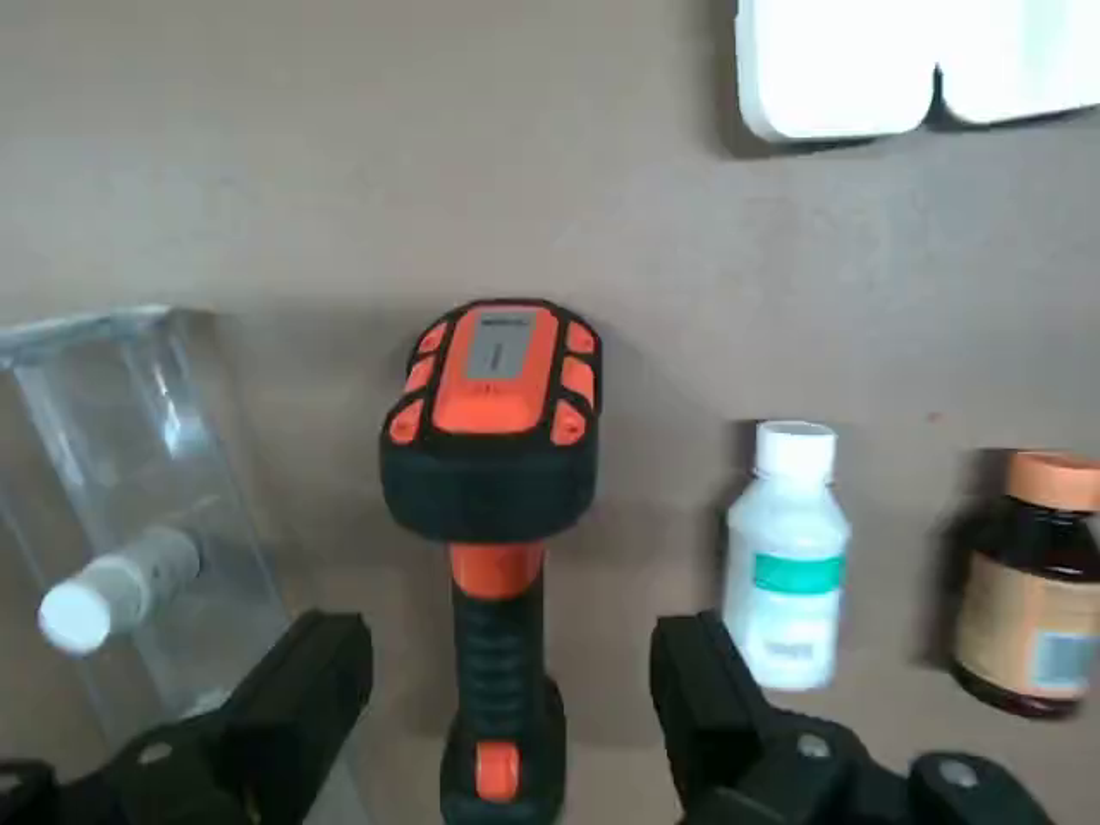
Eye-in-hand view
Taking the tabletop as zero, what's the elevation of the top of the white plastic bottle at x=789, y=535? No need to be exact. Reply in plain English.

Its top is 2in up.

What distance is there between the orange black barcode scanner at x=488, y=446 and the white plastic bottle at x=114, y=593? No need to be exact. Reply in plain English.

The distance is about 7in.

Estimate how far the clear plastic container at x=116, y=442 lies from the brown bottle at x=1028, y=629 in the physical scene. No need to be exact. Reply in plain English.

About 15in apart.

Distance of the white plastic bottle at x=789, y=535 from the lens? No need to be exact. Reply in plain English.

Roughly 10in.

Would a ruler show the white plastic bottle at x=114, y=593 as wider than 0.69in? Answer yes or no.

Yes

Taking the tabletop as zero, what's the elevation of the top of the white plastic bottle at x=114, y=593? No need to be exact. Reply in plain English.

Its top is 2in up.

